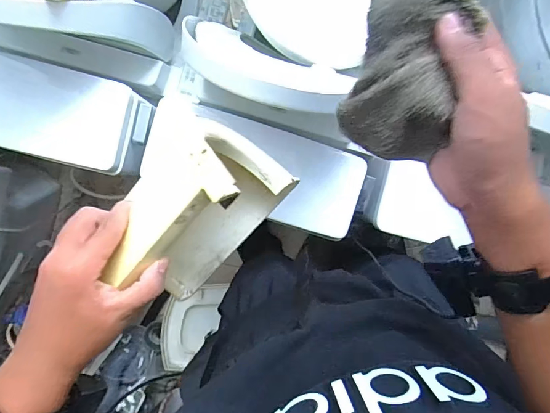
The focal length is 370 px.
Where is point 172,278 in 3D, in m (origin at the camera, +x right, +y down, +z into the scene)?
(-0.174, 0.124, 0.647)

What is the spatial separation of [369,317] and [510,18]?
69.0cm

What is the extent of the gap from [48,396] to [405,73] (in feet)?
1.208

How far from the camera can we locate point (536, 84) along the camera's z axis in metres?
0.679

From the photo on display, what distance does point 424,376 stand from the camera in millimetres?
265

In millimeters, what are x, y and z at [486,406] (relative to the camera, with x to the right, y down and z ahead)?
(141, 132, 238)

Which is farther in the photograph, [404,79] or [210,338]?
[210,338]

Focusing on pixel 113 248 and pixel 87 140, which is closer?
pixel 113 248

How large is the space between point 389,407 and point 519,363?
134 mm

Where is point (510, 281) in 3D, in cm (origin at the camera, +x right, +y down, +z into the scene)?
(17.6, 5.6, 26.6)

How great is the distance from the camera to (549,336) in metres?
0.262

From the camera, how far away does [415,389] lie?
0.251 m

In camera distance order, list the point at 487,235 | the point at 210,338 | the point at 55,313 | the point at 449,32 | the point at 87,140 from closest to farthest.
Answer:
the point at 449,32 → the point at 487,235 → the point at 55,313 → the point at 210,338 → the point at 87,140

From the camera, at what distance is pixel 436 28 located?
24.7 centimetres

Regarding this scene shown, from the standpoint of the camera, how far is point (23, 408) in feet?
0.975

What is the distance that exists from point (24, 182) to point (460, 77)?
1508 mm

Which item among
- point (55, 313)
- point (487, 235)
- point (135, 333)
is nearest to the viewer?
point (487, 235)

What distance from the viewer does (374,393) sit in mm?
249

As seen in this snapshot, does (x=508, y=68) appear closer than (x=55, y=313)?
Yes

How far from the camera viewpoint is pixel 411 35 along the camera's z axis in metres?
0.249

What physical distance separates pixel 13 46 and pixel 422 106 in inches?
36.59

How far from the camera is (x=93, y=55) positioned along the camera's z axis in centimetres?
86.5

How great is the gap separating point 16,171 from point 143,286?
1.260 m
